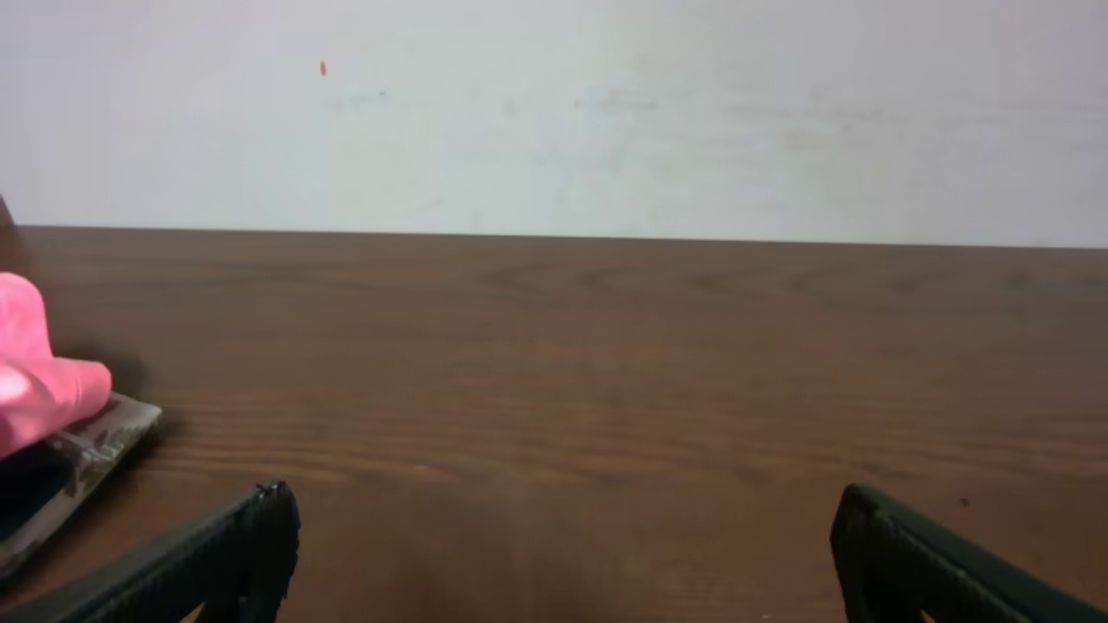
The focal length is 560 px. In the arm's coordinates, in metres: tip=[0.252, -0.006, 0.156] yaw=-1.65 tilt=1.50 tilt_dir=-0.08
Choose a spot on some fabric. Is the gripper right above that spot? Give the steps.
Fabric: pixel (56, 388)
Going straight down, the gripper lands: below the image
Error right in the image ~ -0.204 m
Error up in the image ~ 0.116 m
Image right, in the arm's axes = (cos(yaw), sin(yaw)) = (cos(-1.65), sin(-1.65)) = (-0.079, -0.997)
Image up, in the arm's axes = (-sin(yaw), cos(yaw)) = (0.997, -0.079)
Move = error right * image right + error up * image up = -0.204 * (-0.079, -0.997) + 0.116 * (0.997, -0.079) = (0.132, 0.194) m
Goal = tip + move = (0.252, -0.006) + (0.132, 0.194) = (0.384, 0.188) m
Distance to move = sqrt(0.132**2 + 0.194**2) = 0.235 m
Lined up (within 0.02 m)? 0.235 >= 0.02, so no
